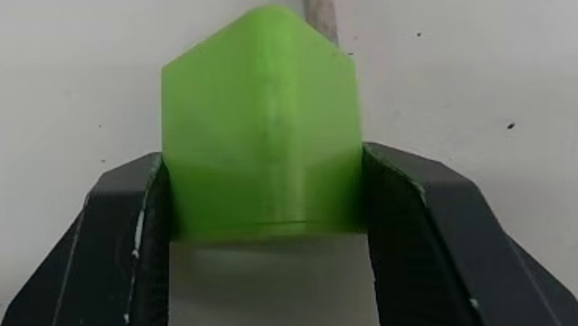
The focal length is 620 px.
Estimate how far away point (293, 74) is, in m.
0.080
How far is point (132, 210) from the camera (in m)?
0.073
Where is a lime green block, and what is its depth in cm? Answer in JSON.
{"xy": [262, 119], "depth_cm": 7.9}
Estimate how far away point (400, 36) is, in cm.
11.0
